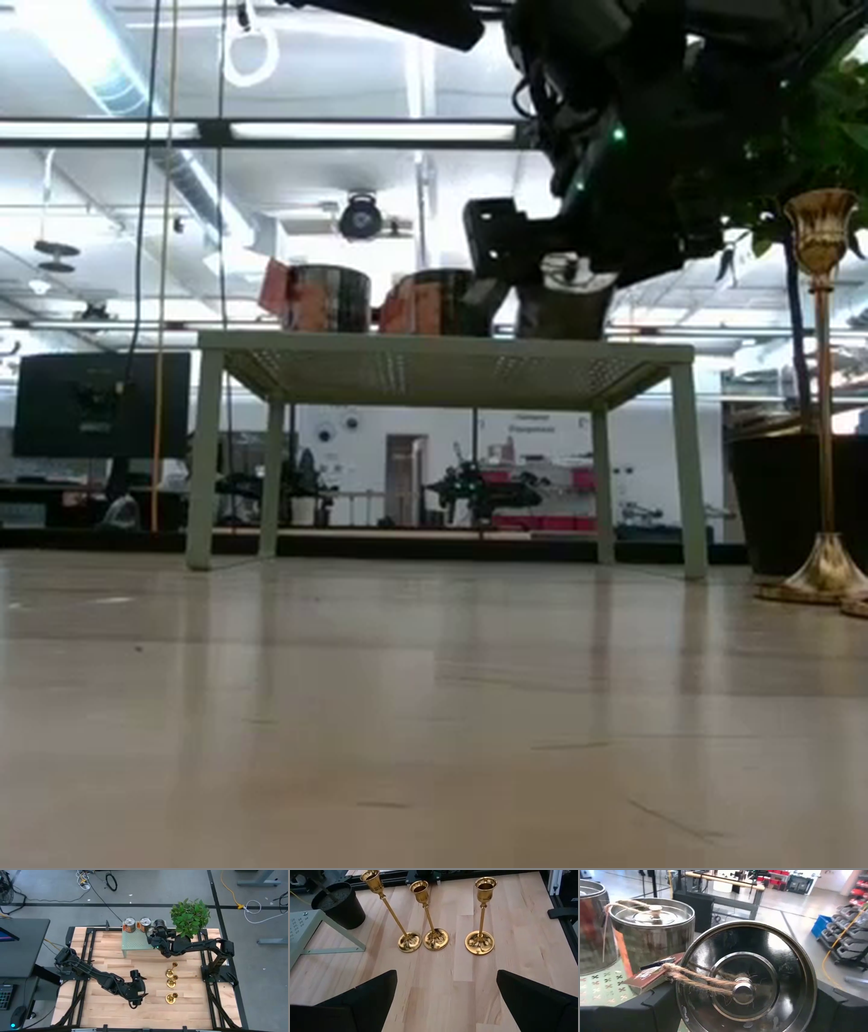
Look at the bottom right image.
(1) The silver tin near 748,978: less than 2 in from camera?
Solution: no
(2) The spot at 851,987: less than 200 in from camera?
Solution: yes
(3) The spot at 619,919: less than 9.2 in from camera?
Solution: yes
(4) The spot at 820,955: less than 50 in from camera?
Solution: no
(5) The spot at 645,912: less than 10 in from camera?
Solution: yes
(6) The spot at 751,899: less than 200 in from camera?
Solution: yes
